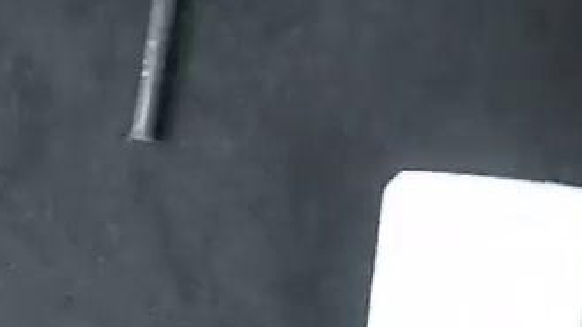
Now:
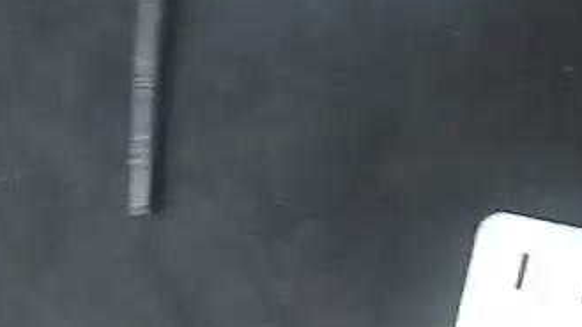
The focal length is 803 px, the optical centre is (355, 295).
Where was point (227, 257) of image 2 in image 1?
[237, 202]
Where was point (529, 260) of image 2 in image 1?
moved
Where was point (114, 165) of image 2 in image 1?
[110, 74]
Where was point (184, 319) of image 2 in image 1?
[178, 270]
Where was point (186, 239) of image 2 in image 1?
[190, 175]
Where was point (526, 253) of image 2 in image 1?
moved
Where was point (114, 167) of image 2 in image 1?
[110, 76]
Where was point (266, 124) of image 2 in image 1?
[302, 46]
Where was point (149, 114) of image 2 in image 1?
[160, 16]
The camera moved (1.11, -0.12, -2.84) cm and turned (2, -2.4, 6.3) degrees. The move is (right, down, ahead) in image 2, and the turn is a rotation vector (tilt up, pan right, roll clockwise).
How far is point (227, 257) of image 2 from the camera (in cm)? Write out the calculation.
In image 1: (237, 202)
Lens distortion: small
Corrected for the turn = (237, 202) rotated by (-2, 2.4, -6.3) degrees = (264, 242)
Shift in x = 264 - 227 = 37 px
Pixels from centre = 264 - 355 = -91 px
Depth = (focal length * move right - pixels from centre * move ahead) / shift = (803 * 1.11 - (-91) * (-2.84)) / 37 = (891.33 - 258.44) / 37 = 632.89 / 37 = 17.1 cm
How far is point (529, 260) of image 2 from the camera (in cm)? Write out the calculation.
In image 1: it moved, so can't triangulate
Estimated depth: about 14.4 cm
